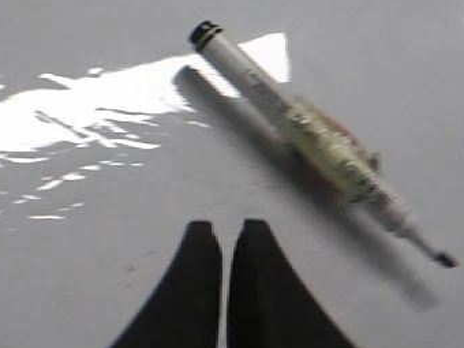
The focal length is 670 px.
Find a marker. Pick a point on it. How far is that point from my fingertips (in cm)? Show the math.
Where the fingertips would meet: pixel (225, 269), depth ≈ 11.6 cm
Marker: pixel (322, 139), depth ≈ 27.0 cm
Forward = object depth - fingertip depth = 27.0 - 11.6 = 15.4 cm
Right of the fingertips ≈ 3.9 cm
Down from the fingertips ≈ -0.8 cm
Total distance = sqrt(forward^2 + right^2 + down^2) = sqrt(15.4^2 + 3.9^2 + (-0.8)^2) = 15.9 cm
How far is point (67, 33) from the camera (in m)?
0.286
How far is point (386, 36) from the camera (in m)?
0.338
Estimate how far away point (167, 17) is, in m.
0.305
